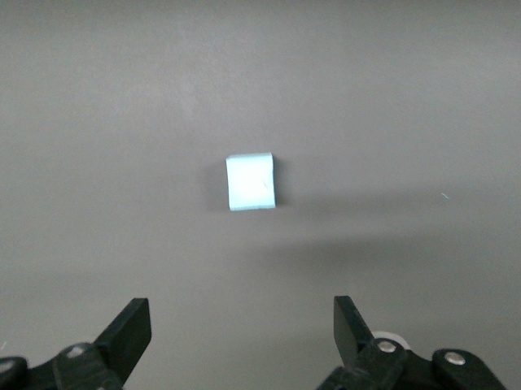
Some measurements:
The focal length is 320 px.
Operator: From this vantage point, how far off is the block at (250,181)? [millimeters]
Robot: Looks like 410mm.
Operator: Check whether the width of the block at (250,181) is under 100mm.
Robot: Yes
